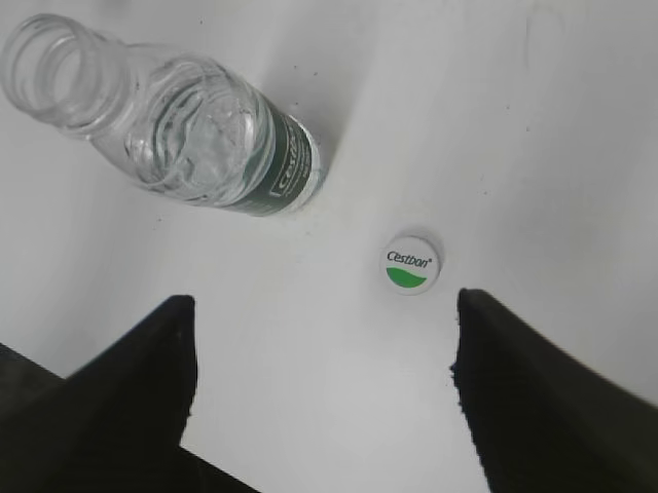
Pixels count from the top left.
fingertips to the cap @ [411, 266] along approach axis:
0.133m
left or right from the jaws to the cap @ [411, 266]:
right
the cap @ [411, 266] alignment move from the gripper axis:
0.047m to the right; 0.056m down
